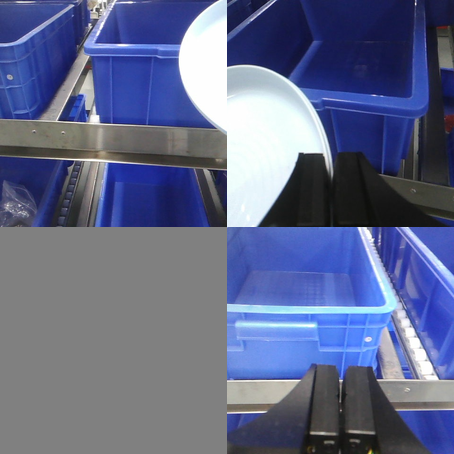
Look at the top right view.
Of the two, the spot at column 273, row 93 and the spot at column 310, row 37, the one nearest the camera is the spot at column 273, row 93.
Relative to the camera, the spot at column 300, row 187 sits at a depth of 3.5 in.
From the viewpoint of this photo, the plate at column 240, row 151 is 6.3 in away.
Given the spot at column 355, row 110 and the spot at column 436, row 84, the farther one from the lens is the spot at column 436, row 84.
